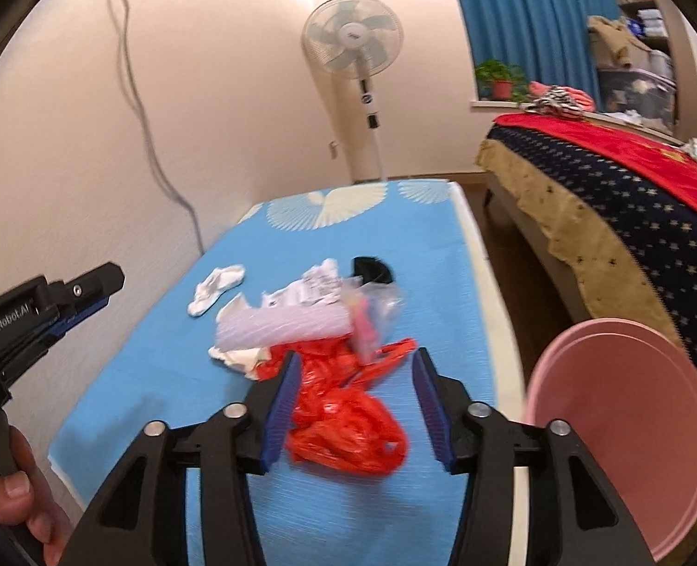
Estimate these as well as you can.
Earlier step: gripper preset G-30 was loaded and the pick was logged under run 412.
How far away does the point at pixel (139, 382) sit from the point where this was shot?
~25.1 centimetres
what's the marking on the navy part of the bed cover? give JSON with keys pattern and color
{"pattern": "stars", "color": "gold"}
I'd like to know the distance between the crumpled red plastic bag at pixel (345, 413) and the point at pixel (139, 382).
~26.1 centimetres
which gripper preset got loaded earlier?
Gripper preset G-30 was loaded.
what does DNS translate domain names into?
IP addresses
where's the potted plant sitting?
On the windowsill, by the curtain
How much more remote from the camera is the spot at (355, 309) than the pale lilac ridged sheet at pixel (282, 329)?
~4.1 centimetres
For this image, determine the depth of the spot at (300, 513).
~13.4 centimetres
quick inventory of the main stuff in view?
There's a fan, a bed, a pink tub, a potted plant, a curtain, and a blue-covered surface with a red plastic bag and some other crumpled items.
